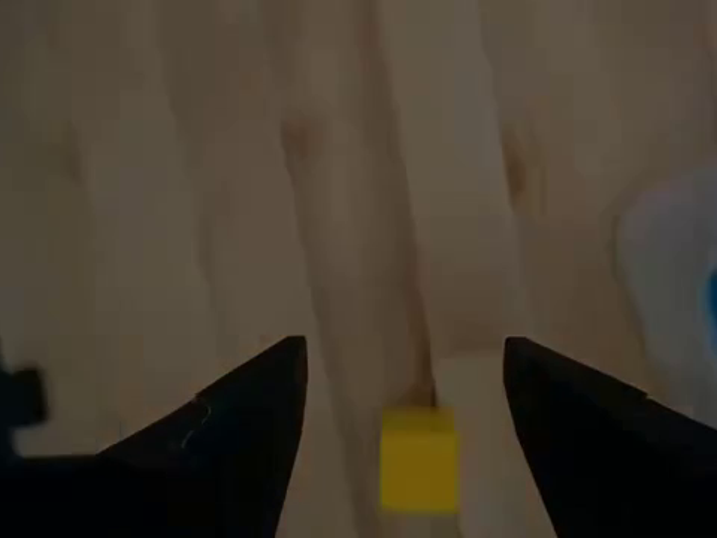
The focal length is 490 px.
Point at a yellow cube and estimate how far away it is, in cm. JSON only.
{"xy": [417, 459], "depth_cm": 18.6}
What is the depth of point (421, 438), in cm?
18.6
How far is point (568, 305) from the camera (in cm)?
20.4
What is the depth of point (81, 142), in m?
0.22
